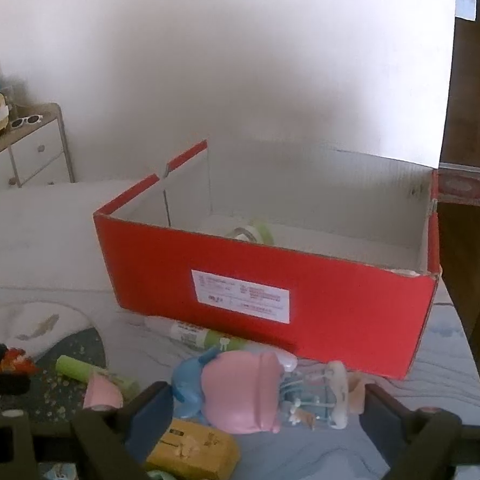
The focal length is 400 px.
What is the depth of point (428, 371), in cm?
30.4
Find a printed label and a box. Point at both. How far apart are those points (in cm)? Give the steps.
Printed label: at (238, 296), depth ≈ 29.7 cm
Box: at (346, 282), depth ≈ 25.2 cm
Gap in the image plane ≈ 7.2 cm
Depth gap = 29.7 - 25.2 = 4.5 cm
Straight-line distance = √(gap in the image plane² + depth gap²) = √(7.2² + 4.5²) = 8.5 cm
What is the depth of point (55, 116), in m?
1.083
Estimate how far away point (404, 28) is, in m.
0.909
